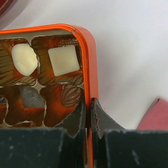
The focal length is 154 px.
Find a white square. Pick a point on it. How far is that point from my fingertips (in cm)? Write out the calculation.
Where the fingertips would meet: pixel (88, 100), depth ~ 15.0 cm
White square: pixel (63, 60), depth ~ 15.3 cm
Forward = object depth - fingertip depth = 15.3 - 15.0 = 0.3 cm
Right of the fingertips ~ -2.5 cm
Down from the fingertips ~ -4.0 cm
Straight-line distance = sqrt(forward**2 + right**2 + down**2) = sqrt(0.3**2 + (-2.5)**2 + (-4.0)**2) = 4.7 cm
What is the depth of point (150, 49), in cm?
26.4
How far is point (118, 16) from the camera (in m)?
0.251
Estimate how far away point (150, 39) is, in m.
0.262
